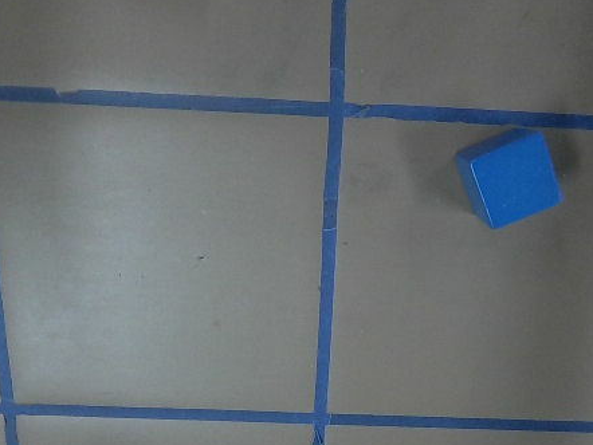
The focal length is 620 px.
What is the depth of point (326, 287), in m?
0.466
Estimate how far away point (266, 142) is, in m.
0.433
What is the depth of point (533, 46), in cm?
41.9
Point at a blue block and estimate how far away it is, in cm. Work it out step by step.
Position in the image: (507, 170)
Edge pixels: (494, 137), (525, 216)
Size in pixels = √((525 - 494)² + (216 - 137)²) = 85 px
Physical size ≈ 5.7 cm
Distance from the camera = focal length × physical size / size in pixels = 620 × 5.7 / 85 = 41.6 cm
